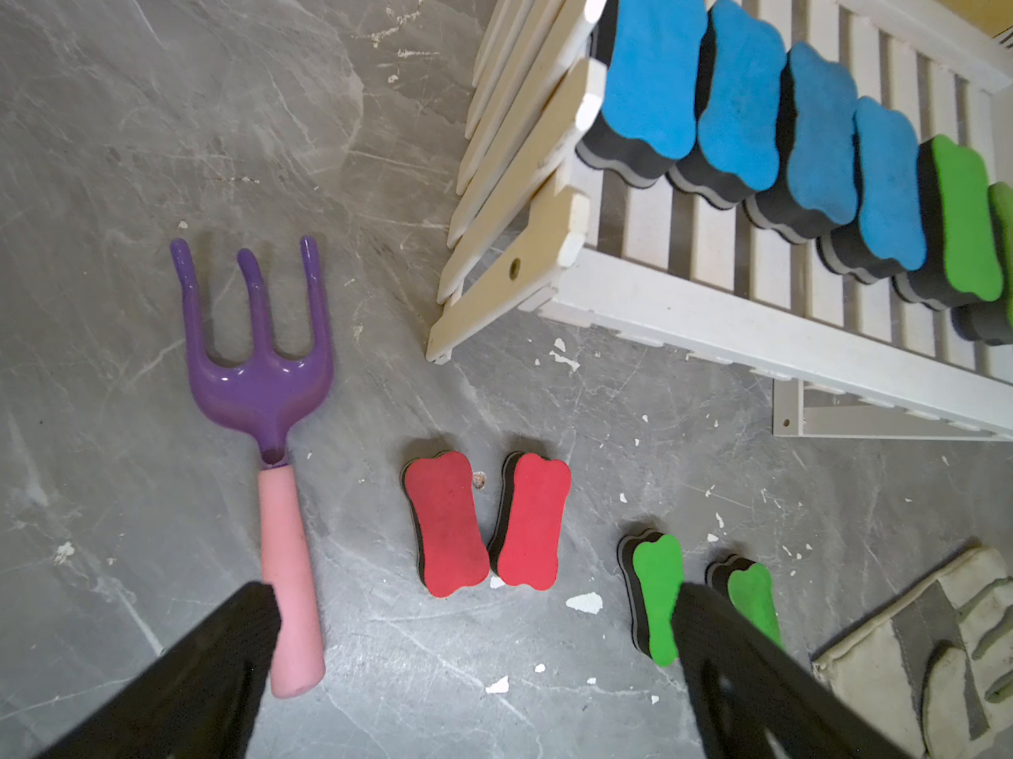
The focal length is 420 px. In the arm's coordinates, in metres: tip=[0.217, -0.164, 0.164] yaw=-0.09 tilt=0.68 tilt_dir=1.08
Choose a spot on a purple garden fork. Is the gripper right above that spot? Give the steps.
Purple garden fork: at (257, 396)
Going straight down, the gripper lands at: (386, 502)
Gap right in the image ≈ -0.071 m
Gap up in the image ≈ 0.056 m
Image right, in the arm's axes = (cos(yaw), sin(yaw)) = (cos(-0.09), sin(-0.09)) = (0.996, -0.090)
Image up, in the arm's axes = (-sin(yaw), cos(yaw)) = (0.090, 0.996)
Move = gap right × image right + gap up × image up = -0.071 × (0.996, -0.090) + 0.056 × (0.090, 0.996) = (-0.066, 0.062) m
Goal = tip + move = (0.217, -0.164) + (-0.066, 0.062) = (0.151, -0.102) m
Distance to move = √((-0.066)² + 0.062²) = 0.091 m
Lined up (within 0.02 m)? 0.091 ≥ 0.02, so no
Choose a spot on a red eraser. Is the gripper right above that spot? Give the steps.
Red eraser: at (438, 481)
Going straight down, the gripper lands at: (386, 502)
Gap right in the image ≈ 0.026 m
Gap up in the image ≈ 0.013 m
Image right, in the arm's axes = (cos(yaw), sin(yaw)) = (cos(-0.09), sin(-0.09)) = (0.996, -0.090)
Image up, in the arm's axes = (-sin(yaw), cos(yaw)) = (0.090, 0.996)
Move = gap right × image right + gap up × image up = 0.026 × (0.996, -0.090) + 0.013 × (0.090, 0.996) = (0.027, 0.011) m
Goal = tip + move = (0.217, -0.164) + (0.027, 0.011) = (0.244, -0.153) m
Distance to move = √(0.027² + 0.011²) = 0.029 m
Lined up (within 0.02 m)? 0.029 ≥ 0.02, so no
